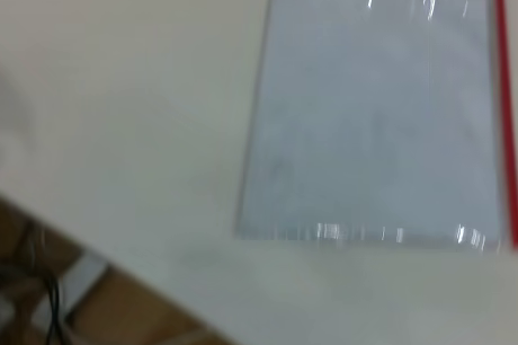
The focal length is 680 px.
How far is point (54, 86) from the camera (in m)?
0.664
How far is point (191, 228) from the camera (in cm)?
57.7
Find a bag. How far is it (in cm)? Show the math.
Pixel: (375, 109)
Edges: (250, 121), (509, 100)
Apparent size = √((509 - 250)² + (121 - 100)²) = 260 px
Actual size ≈ 22.9 cm
Distance = focal length × actual size / apparent size = 680 × 22.9 / 260 = 59.9 cm
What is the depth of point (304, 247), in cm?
55.8
